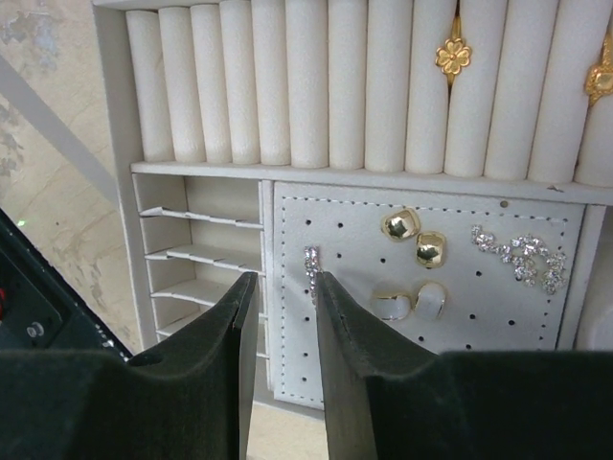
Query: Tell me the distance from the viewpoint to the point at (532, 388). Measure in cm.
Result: about 3.3 centimetres
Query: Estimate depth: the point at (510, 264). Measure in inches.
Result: about 5.4 inches
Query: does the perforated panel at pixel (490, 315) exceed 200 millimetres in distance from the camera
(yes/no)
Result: no
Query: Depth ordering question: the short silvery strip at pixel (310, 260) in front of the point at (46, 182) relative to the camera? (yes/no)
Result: yes
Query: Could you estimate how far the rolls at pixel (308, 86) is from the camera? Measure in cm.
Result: about 14.7 centimetres
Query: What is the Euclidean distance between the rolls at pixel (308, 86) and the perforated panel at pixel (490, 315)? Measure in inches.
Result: about 4.0 inches
